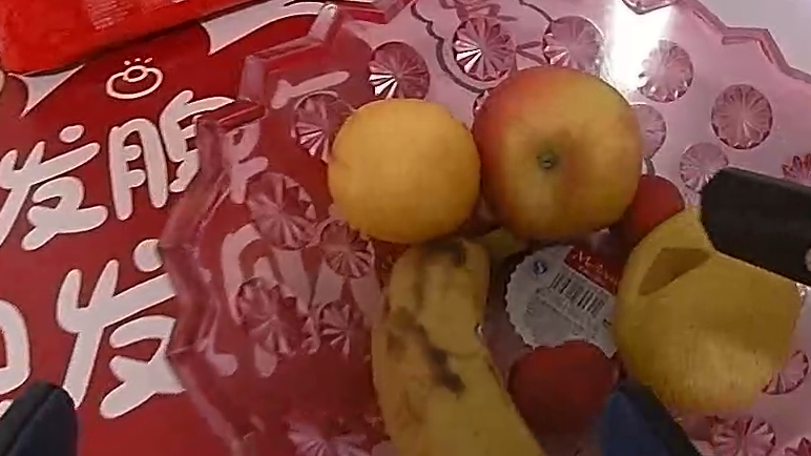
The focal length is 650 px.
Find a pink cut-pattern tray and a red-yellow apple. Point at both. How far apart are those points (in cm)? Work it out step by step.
Pink cut-pattern tray: at (277, 283), depth: about 21.1 cm
Red-yellow apple: at (557, 140), depth: about 21.8 cm
Difference in the image plane: about 10.9 cm
Depth difference = 21.8 - 21.1 = 0.7 cm
Straight-line distance = sqrt(difference in the image plane^2 + depth difference^2) = sqrt(10.9^2 + 0.7^2) = 10.9 cm
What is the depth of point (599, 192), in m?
0.215
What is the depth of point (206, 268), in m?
0.187
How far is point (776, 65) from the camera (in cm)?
23.1
